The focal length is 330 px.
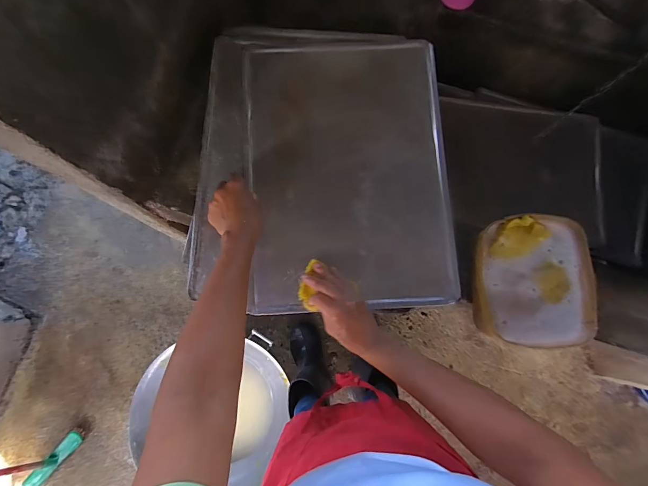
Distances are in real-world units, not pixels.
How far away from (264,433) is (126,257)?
835 millimetres

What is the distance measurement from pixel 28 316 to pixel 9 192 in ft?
1.761

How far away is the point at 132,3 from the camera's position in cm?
40.3

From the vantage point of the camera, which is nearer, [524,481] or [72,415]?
[524,481]

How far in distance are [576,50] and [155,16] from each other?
0.790 metres

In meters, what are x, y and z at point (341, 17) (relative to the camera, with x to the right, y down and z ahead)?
(0.032, -0.432, 0.643)

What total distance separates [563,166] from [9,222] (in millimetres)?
1891

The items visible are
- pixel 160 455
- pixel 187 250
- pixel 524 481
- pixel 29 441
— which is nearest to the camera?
pixel 160 455

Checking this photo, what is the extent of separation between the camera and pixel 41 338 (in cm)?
118.0

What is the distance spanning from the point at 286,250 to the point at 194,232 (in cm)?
14.8

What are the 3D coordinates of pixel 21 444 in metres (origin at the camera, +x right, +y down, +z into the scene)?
(-1.047, 0.697, 1.095)

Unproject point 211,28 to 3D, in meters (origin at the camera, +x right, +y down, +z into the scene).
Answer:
(-0.190, -0.360, 0.557)

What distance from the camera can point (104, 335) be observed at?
119.7cm

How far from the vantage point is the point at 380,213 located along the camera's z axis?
20.92 inches

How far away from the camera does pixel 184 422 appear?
0.254m

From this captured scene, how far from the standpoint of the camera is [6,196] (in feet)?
4.300

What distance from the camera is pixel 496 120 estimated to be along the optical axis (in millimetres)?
822

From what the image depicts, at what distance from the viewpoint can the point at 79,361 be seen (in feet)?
3.773

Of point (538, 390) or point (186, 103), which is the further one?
point (538, 390)

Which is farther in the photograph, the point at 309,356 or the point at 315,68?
the point at 309,356

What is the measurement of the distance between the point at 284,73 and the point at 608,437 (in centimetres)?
161.8

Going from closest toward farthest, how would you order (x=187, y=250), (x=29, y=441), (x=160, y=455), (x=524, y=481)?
(x=160, y=455) → (x=524, y=481) → (x=187, y=250) → (x=29, y=441)

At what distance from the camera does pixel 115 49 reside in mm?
399
